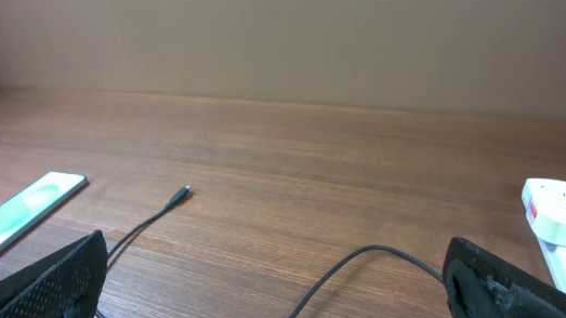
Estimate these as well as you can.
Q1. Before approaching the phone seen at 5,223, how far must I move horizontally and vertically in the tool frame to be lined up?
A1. Left 12.2 inches, down 7.7 inches

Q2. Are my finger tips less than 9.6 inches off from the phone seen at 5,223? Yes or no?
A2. No

